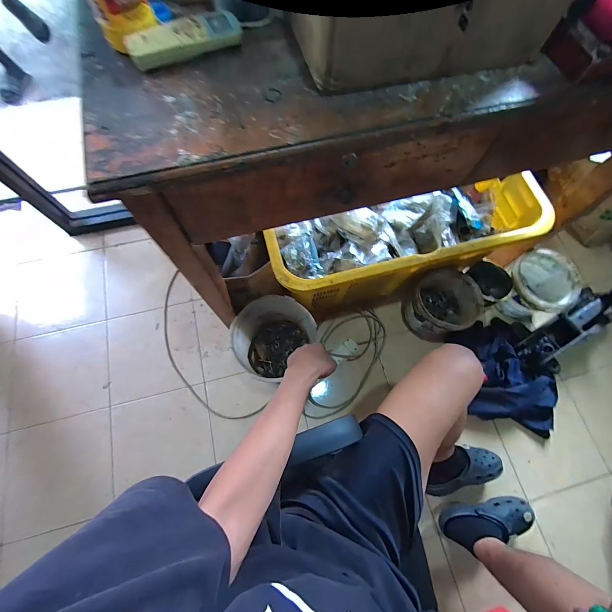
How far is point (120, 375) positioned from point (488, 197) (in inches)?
55.59

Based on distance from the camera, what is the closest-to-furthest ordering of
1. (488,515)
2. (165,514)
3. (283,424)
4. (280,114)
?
1. (165,514)
2. (280,114)
3. (283,424)
4. (488,515)

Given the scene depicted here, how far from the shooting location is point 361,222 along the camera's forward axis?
2.798 ft

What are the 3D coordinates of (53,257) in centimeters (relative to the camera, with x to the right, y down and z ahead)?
(-112.1, -21.4, 133.6)

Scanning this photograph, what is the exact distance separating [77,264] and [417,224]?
4.829 feet

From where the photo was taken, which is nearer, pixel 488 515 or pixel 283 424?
pixel 283 424

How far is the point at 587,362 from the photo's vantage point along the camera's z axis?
110.0 cm

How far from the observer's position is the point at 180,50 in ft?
1.18

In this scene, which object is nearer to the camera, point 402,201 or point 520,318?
point 402,201

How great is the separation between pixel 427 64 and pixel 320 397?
86.6 cm

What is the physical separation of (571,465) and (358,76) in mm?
1254

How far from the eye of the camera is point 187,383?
1.02 m

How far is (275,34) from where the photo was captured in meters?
0.40

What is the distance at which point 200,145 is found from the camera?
0.33 m

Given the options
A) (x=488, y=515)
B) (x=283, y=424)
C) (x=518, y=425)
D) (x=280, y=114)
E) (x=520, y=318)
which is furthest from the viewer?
(x=520, y=318)

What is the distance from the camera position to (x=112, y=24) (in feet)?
1.15

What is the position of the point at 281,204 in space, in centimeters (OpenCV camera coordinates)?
(-3.6, -15.3, 44.7)

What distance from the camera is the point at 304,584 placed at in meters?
0.30

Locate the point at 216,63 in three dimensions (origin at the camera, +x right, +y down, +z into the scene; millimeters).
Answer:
(-114, -309, 379)

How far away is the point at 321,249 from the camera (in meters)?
0.93

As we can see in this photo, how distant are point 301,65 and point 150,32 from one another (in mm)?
183

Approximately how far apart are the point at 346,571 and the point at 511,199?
106.1 cm

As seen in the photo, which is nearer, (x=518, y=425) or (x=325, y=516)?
(x=325, y=516)
